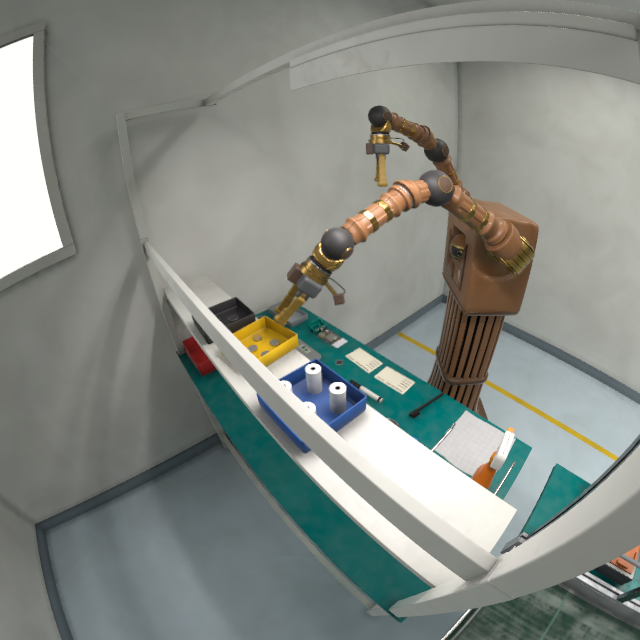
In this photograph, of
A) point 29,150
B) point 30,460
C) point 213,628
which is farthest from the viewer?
point 30,460

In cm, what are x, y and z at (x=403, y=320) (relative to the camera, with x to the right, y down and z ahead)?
(70.6, 0.4, 248.6)

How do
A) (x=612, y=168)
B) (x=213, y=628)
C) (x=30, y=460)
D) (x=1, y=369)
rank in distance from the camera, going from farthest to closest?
(x=612, y=168)
(x=30, y=460)
(x=213, y=628)
(x=1, y=369)

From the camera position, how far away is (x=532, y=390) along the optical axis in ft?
5.88

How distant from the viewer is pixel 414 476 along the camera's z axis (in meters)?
0.42

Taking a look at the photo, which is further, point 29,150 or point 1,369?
point 1,369

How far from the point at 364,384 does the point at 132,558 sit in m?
1.49

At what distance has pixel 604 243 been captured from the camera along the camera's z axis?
55.80 inches

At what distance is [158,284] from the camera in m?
1.01

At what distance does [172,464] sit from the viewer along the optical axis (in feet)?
4.81

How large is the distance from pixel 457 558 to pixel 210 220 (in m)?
1.26

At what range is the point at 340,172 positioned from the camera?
57.08 inches

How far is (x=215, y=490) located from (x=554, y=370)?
258.5 centimetres

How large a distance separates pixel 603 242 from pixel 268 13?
2450mm

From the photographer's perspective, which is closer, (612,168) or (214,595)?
(214,595)

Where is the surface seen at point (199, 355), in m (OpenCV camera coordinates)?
(-0.502, 0.148, 1.183)

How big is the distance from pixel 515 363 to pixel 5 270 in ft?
10.04

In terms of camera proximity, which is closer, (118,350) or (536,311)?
(118,350)

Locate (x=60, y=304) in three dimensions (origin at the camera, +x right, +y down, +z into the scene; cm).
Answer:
(-97.2, -5.8, 83.4)

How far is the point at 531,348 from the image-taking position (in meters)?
2.17

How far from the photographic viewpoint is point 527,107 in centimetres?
143.5

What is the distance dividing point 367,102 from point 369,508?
1.77 m

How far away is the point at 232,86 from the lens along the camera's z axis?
2.177 ft
